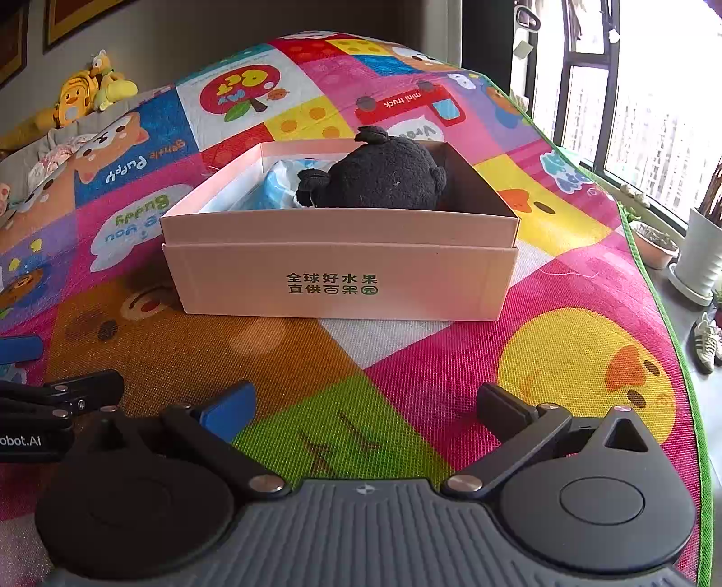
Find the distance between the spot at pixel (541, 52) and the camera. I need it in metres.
2.367 m

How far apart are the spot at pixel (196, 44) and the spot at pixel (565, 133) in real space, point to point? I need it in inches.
121.5 in

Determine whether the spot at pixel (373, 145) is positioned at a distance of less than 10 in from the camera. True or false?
true

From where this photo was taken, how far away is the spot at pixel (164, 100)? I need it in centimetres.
40.6 cm

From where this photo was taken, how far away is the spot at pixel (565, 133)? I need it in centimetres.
248.7 cm

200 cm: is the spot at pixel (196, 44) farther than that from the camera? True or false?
false

